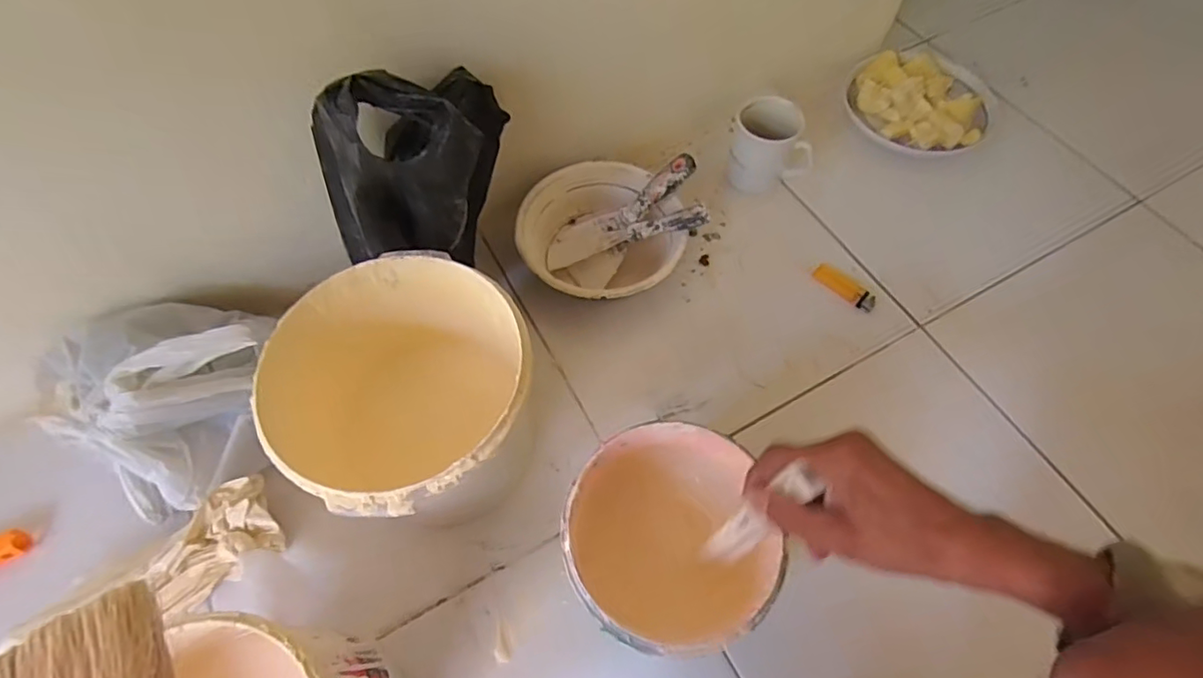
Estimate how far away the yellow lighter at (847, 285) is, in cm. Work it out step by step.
Opposite edges: (816, 267), (874, 307)
Physical span ≈ 8.6 cm
Apparent span = √((874 − 816)² + (307 − 267)²) = 70 px
Focal length ≈ 570 px
Distance from the camera = focal length × physical span / apparent span = 570 × 8.6 / 70 = 70.0 cm
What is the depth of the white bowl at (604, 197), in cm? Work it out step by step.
Opposite edges: (513, 232), (689, 232)
Physical span ≈ 21.7 cm
Apparent span = 689 − 513 = 176 px
Distance from the camera = focal length × physical span / apparent span = 570 × 21.7 / 176 = 70.3 cm
